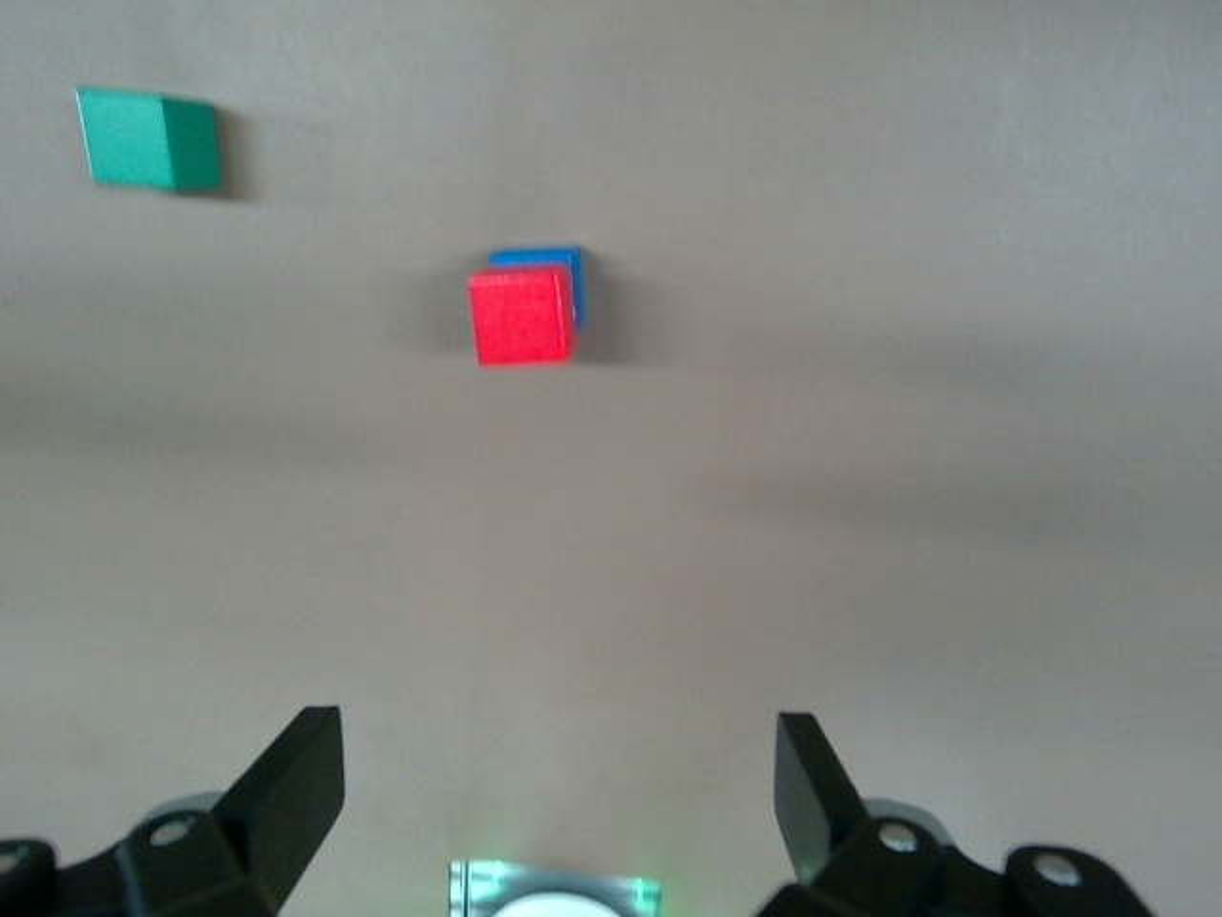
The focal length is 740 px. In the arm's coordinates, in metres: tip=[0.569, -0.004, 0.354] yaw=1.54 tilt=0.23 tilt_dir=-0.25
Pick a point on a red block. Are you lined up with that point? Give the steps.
Red block: pixel (522, 318)
Where the gripper would land: (620, 371)
Error right in the picture ≈ -0.047 m
Error up in the picture ≈ 0.052 m
Picture right, in the arm's axes = (cos(yaw), sin(yaw)) = (cos(1.54), sin(1.54)) = (0.031, 1.000)
Picture up, in the arm's axes = (-sin(yaw), cos(yaw)) = (-1.000, 0.031)
Move = error right × picture right + error up × picture up = -0.047 × (0.031, 1.000) + 0.052 × (-1.000, 0.031) = (-0.053, -0.045) m
Target = tip + move = (0.569, -0.004) + (-0.053, -0.045) = (0.516, -0.049) m
Distance to move = √((-0.053)² + (-0.045)²) = 0.070 m
Lined up (within 0.02 m)? 0.070 ≥ 0.02, so no
